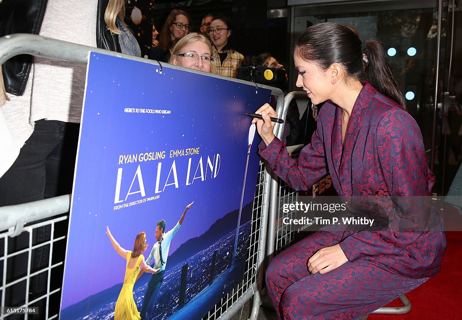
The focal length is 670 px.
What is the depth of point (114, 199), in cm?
178.7
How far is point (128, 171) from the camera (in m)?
1.806
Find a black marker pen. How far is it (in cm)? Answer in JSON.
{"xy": [261, 117], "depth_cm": 238.3}
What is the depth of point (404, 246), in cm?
219.0
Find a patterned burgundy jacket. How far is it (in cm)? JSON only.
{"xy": [372, 177], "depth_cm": 228.2}
